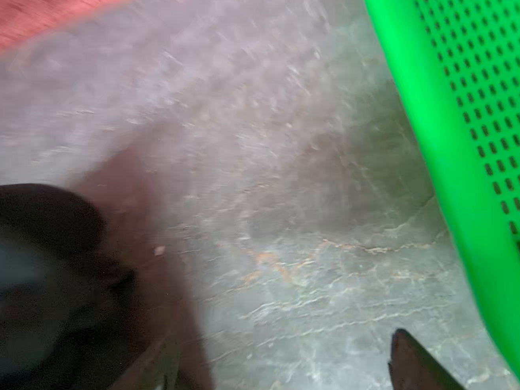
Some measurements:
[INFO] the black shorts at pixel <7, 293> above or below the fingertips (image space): above
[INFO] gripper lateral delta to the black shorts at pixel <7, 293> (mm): 133 left
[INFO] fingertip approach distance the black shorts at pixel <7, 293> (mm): 37
